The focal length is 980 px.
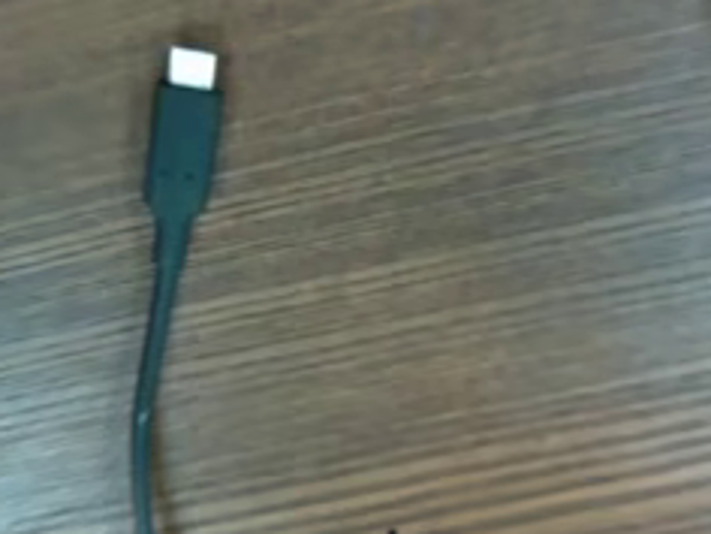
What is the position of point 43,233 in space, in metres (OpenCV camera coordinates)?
(-0.060, -0.006, 0.180)

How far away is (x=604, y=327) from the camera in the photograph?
8.06 inches

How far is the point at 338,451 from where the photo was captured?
0.208 m

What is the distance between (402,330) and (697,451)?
70 millimetres

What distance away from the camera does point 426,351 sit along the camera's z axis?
20.2cm

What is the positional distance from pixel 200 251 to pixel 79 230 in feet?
0.077

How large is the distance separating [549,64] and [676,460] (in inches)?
3.61

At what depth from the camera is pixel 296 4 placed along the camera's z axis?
0.558ft

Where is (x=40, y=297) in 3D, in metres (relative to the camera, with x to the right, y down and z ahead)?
(-0.062, 0.006, 0.185)

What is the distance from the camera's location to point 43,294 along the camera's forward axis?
185 millimetres

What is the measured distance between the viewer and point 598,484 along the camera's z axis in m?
0.220

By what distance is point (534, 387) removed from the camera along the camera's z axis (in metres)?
0.208

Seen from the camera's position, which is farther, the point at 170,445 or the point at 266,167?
the point at 170,445

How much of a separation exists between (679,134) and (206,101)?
3.42 inches

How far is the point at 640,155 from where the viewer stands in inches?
7.51

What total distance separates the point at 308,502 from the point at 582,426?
0.059 m

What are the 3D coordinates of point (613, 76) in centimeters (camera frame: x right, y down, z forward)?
(4.5, -3.4, 18.4)

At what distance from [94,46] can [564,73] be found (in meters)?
0.084

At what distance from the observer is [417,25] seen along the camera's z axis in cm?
17.5
